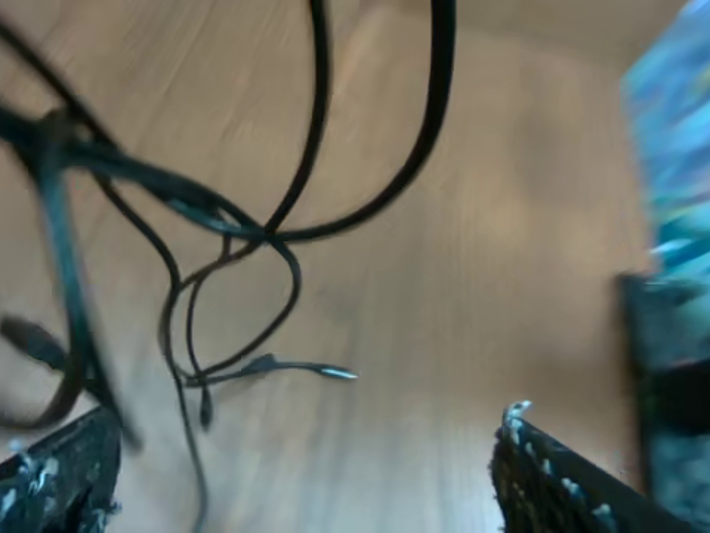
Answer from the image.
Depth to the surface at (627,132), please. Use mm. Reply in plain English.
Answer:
The distance between the lens and the surface at (627,132) is 757 millimetres.
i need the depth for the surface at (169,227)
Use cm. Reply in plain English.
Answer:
The camera sees the surface at (169,227) at a depth of 49.4 centimetres.
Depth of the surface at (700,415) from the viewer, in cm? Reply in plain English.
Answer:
Measured from the camera, the surface at (700,415) is 40.0 centimetres away.
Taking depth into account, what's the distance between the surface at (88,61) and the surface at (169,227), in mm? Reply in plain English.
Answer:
The Euclidean distance from the surface at (88,61) to the surface at (169,227) measures 272 millimetres.
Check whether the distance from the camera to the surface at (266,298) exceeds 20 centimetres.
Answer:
Yes.
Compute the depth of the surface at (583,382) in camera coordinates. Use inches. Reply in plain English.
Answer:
The z-distance from the camera to the surface at (583,382) is 20.6 inches.
